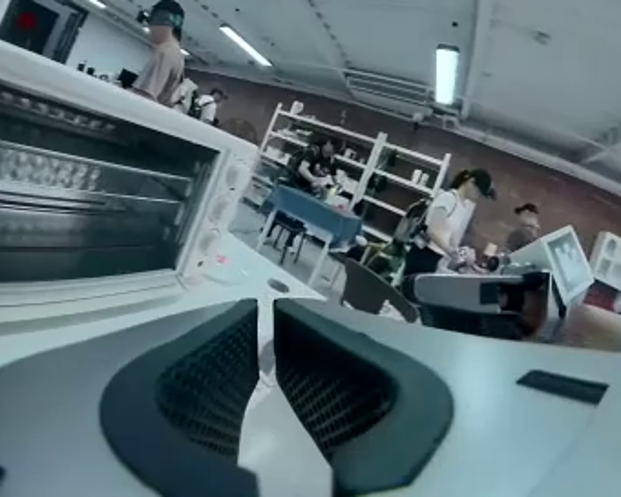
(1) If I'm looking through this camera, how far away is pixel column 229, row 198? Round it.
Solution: 17 in.
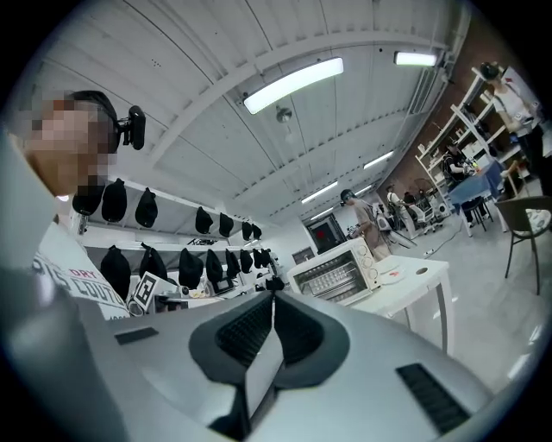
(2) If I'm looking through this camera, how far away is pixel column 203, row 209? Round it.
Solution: 45 in.
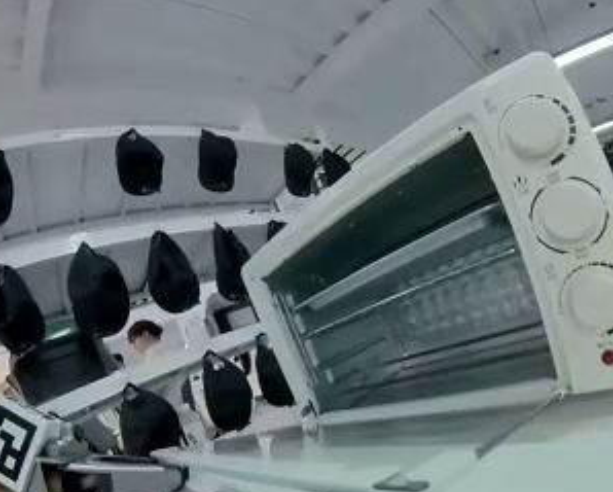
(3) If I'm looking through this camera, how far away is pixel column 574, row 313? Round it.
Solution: 7 in.
